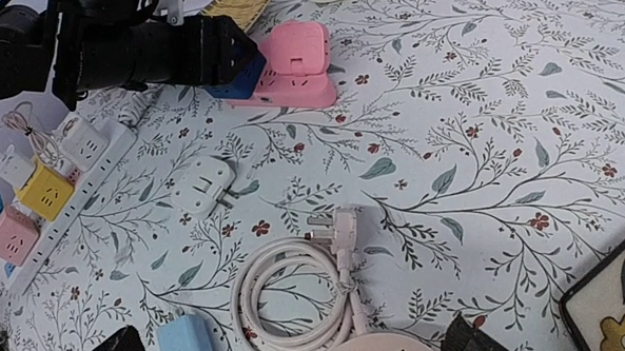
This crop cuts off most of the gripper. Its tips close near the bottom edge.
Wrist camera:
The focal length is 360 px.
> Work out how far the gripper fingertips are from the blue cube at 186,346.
20.3 cm
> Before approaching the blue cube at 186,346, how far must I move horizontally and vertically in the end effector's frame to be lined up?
8.3 cm to the left and 15.1 cm down
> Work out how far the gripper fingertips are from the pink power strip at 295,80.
32.2 cm
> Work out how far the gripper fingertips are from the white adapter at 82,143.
43.5 cm
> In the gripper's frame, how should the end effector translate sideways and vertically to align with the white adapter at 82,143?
27.3 cm to the left and 6.6 cm down
